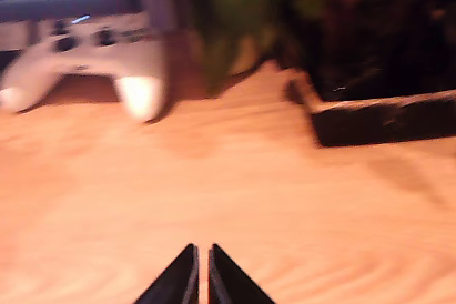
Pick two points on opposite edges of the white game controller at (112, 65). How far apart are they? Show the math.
True span ≈ 14.7 cm
Edge pixels: (17, 58), (168, 70)
Span in the image = √((168 − 17)² + (70 − 58)²) = 151 px
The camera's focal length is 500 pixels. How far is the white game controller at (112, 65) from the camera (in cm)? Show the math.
Depth = focal length × true span ÷ span in the image = 500 × 14.7 ÷ 151 = 48.7 cm
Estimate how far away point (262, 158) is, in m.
0.385
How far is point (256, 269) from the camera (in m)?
0.310
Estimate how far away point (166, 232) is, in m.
0.341
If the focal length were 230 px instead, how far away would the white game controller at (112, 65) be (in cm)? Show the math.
Depth = focal length × true span ÷ span in the image = 230 × 14.7 ÷ 151 = 22.4 cm
